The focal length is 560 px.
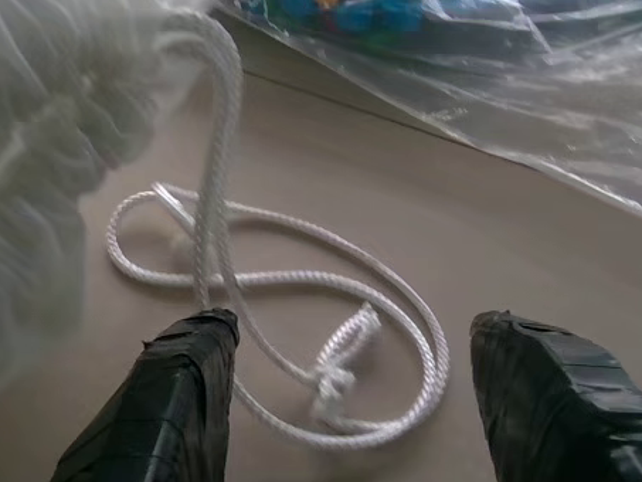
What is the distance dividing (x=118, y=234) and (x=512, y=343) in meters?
0.131

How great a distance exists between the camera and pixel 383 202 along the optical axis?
0.199 meters

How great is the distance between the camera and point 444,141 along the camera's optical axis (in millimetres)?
223

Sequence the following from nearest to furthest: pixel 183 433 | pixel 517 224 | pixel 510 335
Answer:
1. pixel 183 433
2. pixel 510 335
3. pixel 517 224

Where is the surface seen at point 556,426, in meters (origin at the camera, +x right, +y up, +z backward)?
(0.029, -0.023, -0.068)

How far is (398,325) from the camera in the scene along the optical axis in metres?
0.163

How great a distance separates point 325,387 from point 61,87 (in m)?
0.091

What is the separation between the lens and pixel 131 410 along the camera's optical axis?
0.213ft

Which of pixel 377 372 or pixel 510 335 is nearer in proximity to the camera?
pixel 510 335

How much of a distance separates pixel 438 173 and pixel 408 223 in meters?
0.029

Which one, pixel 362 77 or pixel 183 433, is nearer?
pixel 183 433

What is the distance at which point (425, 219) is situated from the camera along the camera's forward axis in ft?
0.639

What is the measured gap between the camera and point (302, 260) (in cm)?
17.6

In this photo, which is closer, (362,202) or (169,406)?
(169,406)

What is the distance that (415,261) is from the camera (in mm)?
181

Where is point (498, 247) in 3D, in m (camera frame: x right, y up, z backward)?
(0.058, -0.002, -0.187)

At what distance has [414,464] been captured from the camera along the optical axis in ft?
0.428

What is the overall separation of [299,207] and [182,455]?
0.135 meters

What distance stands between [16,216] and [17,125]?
1.4 cm

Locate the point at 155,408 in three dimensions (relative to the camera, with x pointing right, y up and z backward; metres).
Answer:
(-0.020, -0.020, -0.065)

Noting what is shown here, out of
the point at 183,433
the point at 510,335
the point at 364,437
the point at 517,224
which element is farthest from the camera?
the point at 517,224

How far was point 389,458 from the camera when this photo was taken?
13.1cm
